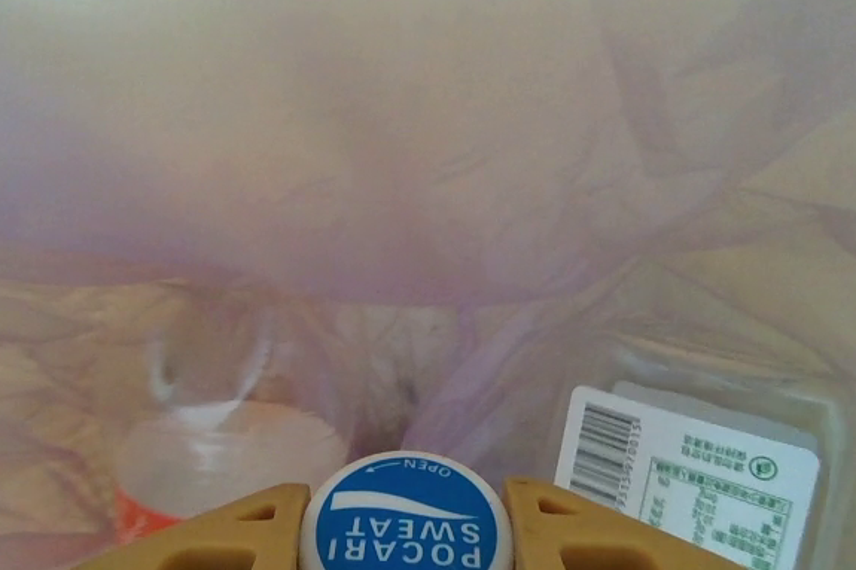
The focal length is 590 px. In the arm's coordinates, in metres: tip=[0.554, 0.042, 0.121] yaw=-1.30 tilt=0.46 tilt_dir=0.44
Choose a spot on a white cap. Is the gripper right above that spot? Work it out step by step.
White cap: pixel (405, 560)
Going straight down, the gripper lands at: (405, 511)
Error right in the picture: about 0.002 m
Error up in the picture: about 0.007 m (as if seen from straight overhead; perspective puts the point's pixel below the landing spot)
Picture right, in the arm's axes = (cos(yaw), sin(yaw)) = (cos(-1.30), sin(-1.30)) = (0.267, -0.964)
Picture up, in the arm's axes = (-sin(yaw), cos(yaw)) = (0.964, 0.267)
Move = error right * picture right + error up * picture up = 0.002 * (0.267, -0.964) + 0.007 * (0.964, 0.267) = (0.007, 0.000) m
Target = tip + move = (0.554, 0.042) + (0.007, 0.000) = (0.561, 0.042) m
Distance to move = sqrt(0.007^2 + 0.000^2) = 0.007 m
Lined up (within 0.02 m)? 0.007 < 0.02, so yes
